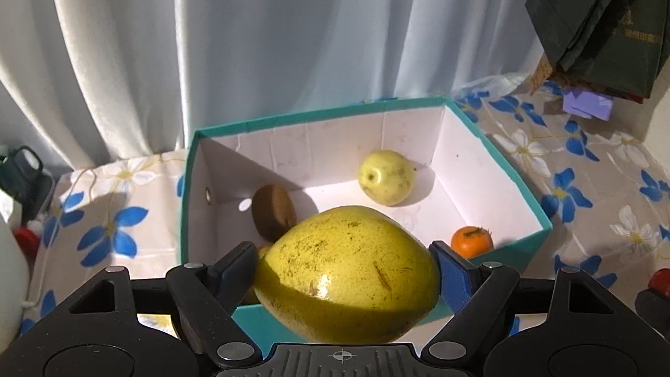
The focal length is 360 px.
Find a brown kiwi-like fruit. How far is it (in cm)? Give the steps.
Pixel: (274, 216)
Edge pixels: (253, 221), (292, 203)
Size in pixels = √((292 - 253)² + (221 - 203)²) = 43 px
Physical size ≈ 4.5 cm
Distance = focal length × physical size / size in pixels = 360 × 4.5 / 43 = 37.7 cm
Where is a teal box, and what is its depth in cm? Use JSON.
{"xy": [311, 153], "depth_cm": 40.5}
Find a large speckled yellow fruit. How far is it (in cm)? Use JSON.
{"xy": [346, 277], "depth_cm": 10.8}
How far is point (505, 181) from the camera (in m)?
0.319
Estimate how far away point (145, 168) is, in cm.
46.0
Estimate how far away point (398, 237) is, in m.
0.118
